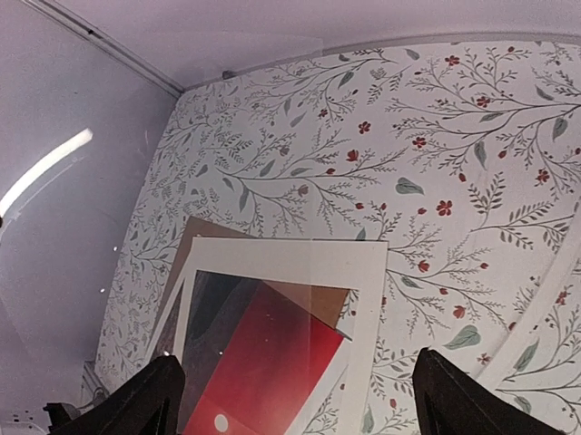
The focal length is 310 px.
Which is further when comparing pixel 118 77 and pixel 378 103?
pixel 118 77

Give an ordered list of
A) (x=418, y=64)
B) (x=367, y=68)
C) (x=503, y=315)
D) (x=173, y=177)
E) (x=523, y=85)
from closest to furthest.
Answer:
1. (x=503, y=315)
2. (x=523, y=85)
3. (x=418, y=64)
4. (x=367, y=68)
5. (x=173, y=177)

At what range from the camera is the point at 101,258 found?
62.9 centimetres

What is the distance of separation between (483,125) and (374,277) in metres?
0.198

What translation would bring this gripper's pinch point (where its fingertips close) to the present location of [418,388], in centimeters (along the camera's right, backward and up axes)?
(4.4, 0.0, -1.0)

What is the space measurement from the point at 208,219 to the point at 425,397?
424 millimetres

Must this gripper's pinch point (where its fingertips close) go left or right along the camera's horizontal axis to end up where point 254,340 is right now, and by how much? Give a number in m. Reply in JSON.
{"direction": "left", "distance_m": 0.046}

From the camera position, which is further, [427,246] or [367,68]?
[367,68]

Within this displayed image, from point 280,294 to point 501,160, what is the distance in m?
0.281

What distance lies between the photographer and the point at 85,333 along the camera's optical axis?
1.974ft

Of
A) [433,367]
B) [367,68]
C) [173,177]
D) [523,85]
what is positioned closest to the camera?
[433,367]

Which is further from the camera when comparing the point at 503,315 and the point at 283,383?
the point at 283,383

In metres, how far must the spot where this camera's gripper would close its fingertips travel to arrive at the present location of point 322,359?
0.227

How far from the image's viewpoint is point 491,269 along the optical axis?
23.5cm

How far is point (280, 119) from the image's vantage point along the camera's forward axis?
17.54 inches

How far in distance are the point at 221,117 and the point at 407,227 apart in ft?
1.303

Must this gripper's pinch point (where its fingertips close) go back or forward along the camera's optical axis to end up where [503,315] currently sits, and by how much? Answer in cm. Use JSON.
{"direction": "forward", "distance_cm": 12.3}

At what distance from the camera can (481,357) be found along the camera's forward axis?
0.215 meters

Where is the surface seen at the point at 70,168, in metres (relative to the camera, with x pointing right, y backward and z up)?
(-0.482, -0.549, 0.104)

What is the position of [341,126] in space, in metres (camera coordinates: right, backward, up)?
(0.063, -0.379, 0.114)

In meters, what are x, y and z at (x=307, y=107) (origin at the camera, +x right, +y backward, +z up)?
(0.021, -0.424, 0.155)

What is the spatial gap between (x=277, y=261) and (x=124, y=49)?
0.608 metres

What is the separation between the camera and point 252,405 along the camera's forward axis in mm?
321

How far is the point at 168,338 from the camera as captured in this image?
0.439 meters

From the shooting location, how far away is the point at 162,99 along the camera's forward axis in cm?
70.5

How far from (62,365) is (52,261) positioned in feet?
0.875

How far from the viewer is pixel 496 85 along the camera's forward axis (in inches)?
10.83
